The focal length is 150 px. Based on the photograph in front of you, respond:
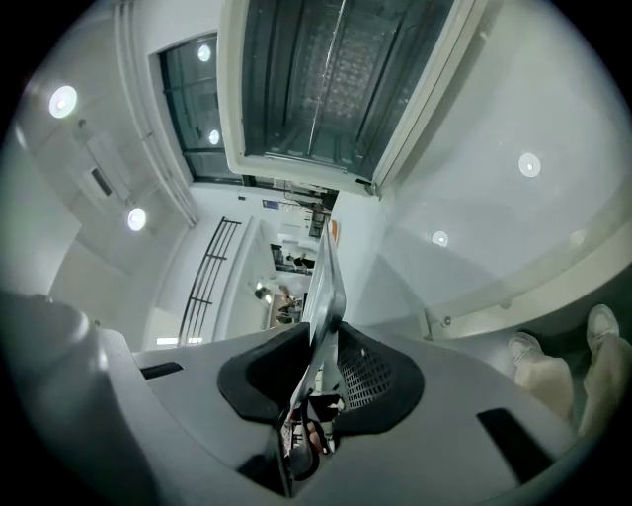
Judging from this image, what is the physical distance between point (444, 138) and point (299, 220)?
13.589 ft

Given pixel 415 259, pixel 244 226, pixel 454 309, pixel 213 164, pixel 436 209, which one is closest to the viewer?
pixel 454 309

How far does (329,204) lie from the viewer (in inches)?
133.60

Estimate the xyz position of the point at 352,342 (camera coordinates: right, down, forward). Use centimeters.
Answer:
(1.7, 5.4, 8.2)

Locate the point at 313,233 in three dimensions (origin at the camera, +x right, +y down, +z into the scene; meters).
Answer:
(-0.305, -0.554, 4.350)

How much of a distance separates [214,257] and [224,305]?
1.383 meters

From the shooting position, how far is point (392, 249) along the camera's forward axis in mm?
202

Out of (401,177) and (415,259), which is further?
(401,177)

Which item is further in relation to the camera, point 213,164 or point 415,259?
point 213,164

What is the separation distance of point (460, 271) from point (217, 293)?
4089 millimetres

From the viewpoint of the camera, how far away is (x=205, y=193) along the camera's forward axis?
128.47 inches

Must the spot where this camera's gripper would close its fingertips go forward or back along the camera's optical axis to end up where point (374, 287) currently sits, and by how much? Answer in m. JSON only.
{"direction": "forward", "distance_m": 0.130}

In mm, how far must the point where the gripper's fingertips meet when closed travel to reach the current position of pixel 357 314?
199

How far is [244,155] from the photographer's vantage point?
0.192 meters

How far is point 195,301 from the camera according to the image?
2.967 meters

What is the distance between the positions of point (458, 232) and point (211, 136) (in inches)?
164.27

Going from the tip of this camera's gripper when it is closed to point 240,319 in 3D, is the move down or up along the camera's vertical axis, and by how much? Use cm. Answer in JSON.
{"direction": "down", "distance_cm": 173.9}

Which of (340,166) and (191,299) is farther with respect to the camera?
(191,299)

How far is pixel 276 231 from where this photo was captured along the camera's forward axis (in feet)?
15.045

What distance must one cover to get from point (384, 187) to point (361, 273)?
16.7 cm

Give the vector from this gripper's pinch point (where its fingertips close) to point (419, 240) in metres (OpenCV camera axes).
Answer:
(0.113, -0.066, 0.045)

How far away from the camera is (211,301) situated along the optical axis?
10.154 ft

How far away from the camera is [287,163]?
205 millimetres

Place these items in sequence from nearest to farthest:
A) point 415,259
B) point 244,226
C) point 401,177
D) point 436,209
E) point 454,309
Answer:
point 454,309 → point 436,209 → point 415,259 → point 401,177 → point 244,226

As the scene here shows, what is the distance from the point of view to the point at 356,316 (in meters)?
0.282

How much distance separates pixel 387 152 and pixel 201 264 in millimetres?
4634

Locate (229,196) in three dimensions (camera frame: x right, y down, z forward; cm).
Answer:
(-247.0, -147.9, 340.8)
